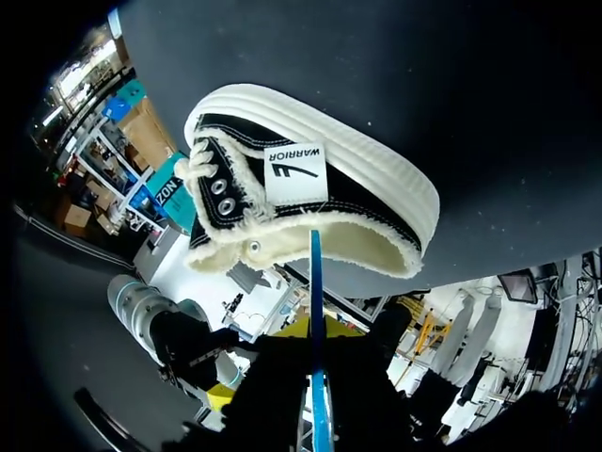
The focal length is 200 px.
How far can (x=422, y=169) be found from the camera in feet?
0.340

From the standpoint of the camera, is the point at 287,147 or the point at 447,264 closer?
the point at 287,147

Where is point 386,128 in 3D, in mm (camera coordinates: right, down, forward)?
(42, -65, 97)

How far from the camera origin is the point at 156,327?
17.5cm

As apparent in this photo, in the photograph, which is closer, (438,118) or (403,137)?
(438,118)

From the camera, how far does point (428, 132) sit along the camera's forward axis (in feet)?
0.266

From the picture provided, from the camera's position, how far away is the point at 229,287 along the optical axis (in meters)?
2.798

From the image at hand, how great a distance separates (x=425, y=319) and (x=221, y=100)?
10.363 ft

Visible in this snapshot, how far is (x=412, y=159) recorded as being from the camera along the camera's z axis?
103 mm

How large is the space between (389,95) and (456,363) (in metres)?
1.861

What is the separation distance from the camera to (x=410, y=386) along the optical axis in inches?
97.72

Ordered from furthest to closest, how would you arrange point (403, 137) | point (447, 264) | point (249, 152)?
point (447, 264)
point (249, 152)
point (403, 137)

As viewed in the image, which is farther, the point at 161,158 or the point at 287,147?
the point at 161,158

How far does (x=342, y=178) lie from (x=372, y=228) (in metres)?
0.032

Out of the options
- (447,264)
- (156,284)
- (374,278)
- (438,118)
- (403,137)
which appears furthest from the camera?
(156,284)

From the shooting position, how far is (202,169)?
116 millimetres

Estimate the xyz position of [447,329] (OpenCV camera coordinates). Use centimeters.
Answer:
(199.2, 132.6, 222.5)

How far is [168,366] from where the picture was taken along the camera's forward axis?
132mm

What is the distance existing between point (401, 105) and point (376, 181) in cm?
4.6

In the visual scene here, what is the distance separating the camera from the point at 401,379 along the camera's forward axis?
2285mm

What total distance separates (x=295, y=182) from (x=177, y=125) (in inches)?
15.39

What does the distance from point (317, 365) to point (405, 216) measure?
9.0cm

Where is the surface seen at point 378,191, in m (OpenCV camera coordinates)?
(0.035, -0.026, 0.101)
